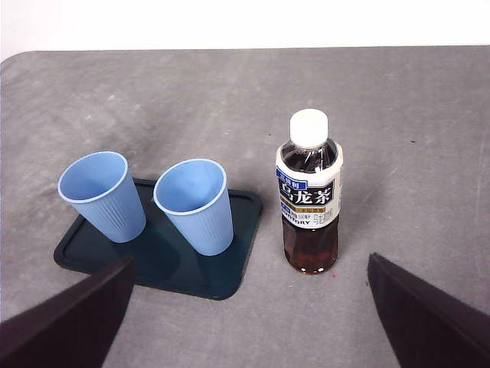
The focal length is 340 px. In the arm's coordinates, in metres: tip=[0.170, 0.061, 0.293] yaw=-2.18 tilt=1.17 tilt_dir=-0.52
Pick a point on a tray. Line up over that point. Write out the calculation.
Tray: pixel (222, 280)
Spot straight below the gripper: below the picture
Offset right in the picture ≈ -0.086 m
Offset up in the picture ≈ 0.144 m
Picture right, in the arm's axes = (cos(yaw), sin(yaw)) = (cos(-2.18), sin(-2.18)) = (-0.572, -0.820)
Picture up, in the arm's axes = (-sin(yaw), cos(yaw)) = (0.820, -0.572)
Move = offset right * picture right + offset up * picture up = -0.086 * (-0.572, -0.820) + 0.144 * (0.820, -0.572) = (0.167, -0.012) m
Goal = tip + move = (0.170, 0.061) + (0.167, -0.012) = (0.337, 0.049) m
Distance to move = sqrt(0.167^2 + (-0.012)^2) = 0.167 m
Already lined up (within 0.02 m)? 0.167 >= 0.02, so no
